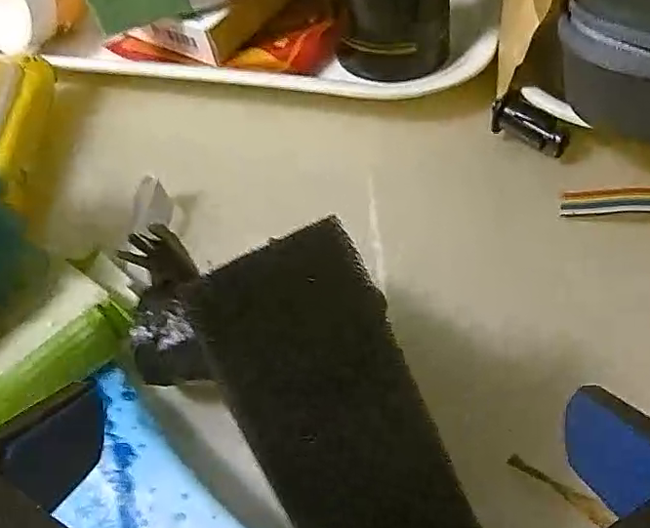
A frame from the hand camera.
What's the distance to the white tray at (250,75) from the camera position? 375 mm
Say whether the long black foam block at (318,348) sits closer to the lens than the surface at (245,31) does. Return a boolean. true
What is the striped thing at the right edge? It looks like a piece of multicoloured ribbon cable.
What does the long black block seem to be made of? It seems to be made of foam.
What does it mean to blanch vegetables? Boil briefly, then chill in cold water
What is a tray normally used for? Holding or carrying things
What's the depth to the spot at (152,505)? 225 mm
